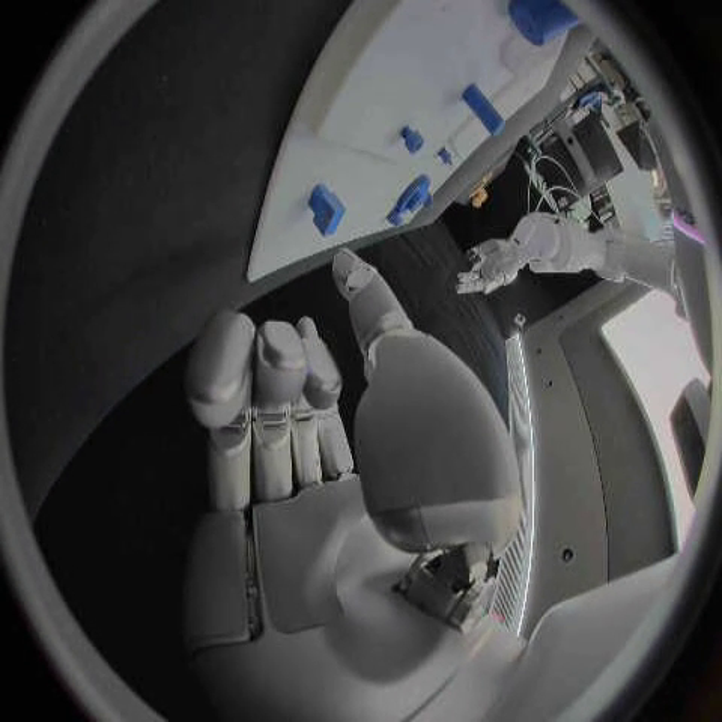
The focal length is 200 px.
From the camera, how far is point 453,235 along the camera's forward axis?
2.188 metres

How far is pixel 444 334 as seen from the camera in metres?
1.238

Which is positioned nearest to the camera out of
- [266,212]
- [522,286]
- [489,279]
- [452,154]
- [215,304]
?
[266,212]

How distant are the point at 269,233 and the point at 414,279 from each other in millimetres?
1206

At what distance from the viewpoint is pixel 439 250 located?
167.1 cm

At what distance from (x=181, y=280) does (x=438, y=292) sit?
1.499 meters

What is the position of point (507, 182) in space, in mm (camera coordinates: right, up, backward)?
(1700, 1591, -1543)

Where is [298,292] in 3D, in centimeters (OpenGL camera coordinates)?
(-20.1, 19.4, -69.1)

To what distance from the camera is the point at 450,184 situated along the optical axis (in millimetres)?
409

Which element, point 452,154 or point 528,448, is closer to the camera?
point 452,154

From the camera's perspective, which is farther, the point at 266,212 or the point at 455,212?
the point at 455,212

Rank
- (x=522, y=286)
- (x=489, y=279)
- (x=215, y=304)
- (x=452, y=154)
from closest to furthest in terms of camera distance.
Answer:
(x=215, y=304)
(x=452, y=154)
(x=489, y=279)
(x=522, y=286)

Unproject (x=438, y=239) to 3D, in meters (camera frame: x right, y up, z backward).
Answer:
(0.808, 0.939, -1.742)

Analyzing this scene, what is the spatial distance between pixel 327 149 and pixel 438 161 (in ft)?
0.752

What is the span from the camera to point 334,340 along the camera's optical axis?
28.33 inches

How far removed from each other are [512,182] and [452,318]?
5.540 ft

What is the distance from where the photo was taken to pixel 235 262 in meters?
0.140

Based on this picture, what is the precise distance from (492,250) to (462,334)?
119.7 cm

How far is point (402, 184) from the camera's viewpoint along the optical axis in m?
0.228

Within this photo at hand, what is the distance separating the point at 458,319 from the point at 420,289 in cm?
47.2

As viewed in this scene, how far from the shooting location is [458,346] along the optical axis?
132.1 centimetres

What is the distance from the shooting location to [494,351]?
74.69 inches
